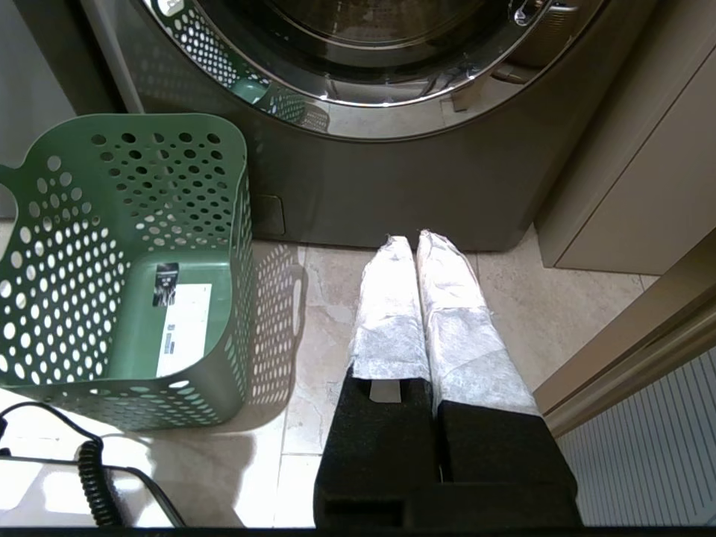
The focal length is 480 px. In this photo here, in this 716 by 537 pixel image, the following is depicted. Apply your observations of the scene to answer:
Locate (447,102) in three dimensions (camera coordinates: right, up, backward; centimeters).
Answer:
(11.5, 21.1, -61.4)

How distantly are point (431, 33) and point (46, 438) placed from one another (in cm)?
77.6

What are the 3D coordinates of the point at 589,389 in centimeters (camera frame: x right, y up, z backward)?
(27.4, -14.3, -55.9)

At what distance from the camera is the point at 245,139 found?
672 millimetres

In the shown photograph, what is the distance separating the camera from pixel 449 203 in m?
0.80

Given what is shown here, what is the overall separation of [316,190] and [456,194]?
0.23 m

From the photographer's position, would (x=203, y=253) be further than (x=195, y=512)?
Yes

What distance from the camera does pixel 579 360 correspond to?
582 millimetres

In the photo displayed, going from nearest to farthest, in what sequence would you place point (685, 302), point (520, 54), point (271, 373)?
point (685, 302), point (520, 54), point (271, 373)

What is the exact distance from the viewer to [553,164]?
2.413 feet

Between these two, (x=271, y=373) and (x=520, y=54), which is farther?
(x=271, y=373)

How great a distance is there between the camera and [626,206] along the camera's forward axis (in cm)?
76.5

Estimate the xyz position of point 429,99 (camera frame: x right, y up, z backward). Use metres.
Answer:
(0.092, 0.214, -0.610)

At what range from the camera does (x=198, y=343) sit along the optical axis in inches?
31.84

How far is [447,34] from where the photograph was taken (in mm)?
574

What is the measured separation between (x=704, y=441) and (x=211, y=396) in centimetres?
51.0

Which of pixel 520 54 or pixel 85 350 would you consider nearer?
pixel 520 54

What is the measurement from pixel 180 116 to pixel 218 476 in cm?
51.0

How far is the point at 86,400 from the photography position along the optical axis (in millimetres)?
556

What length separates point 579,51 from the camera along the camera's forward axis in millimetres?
565

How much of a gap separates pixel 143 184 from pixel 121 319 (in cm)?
22.7

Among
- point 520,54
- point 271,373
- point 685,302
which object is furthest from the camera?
point 271,373

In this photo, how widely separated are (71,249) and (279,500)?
0.46m
